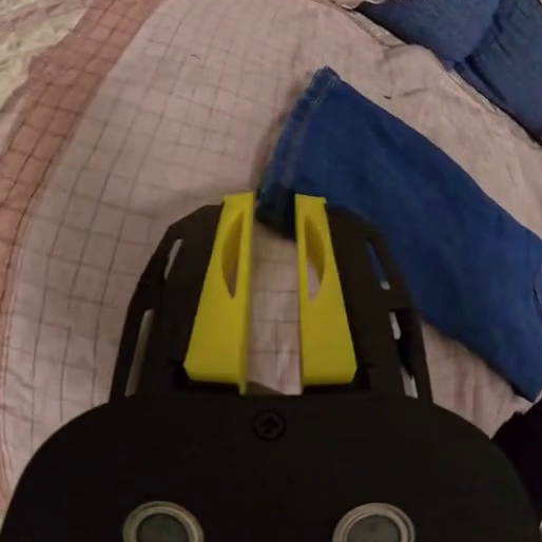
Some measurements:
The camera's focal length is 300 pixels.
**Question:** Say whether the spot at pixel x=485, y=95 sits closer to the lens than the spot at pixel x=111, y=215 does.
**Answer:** nope

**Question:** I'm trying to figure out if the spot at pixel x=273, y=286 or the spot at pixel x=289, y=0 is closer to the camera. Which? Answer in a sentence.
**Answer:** Looking at the spot at pixel x=273, y=286 and the spot at pixel x=289, y=0, the camera sits closer to the spot at pixel x=273, y=286.

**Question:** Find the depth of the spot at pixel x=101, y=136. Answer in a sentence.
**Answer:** From the lens, the spot at pixel x=101, y=136 is about 0.181 m away.

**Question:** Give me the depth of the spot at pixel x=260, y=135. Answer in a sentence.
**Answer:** The camera depth at the spot at pixel x=260, y=135 is 0.239 m.

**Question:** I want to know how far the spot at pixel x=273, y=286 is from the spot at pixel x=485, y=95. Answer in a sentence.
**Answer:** A straight line from the spot at pixel x=273, y=286 to the spot at pixel x=485, y=95 would be 0.768 m long.

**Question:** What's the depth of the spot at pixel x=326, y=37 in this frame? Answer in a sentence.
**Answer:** The z-distance from the camera to the spot at pixel x=326, y=37 is 0.311 m.

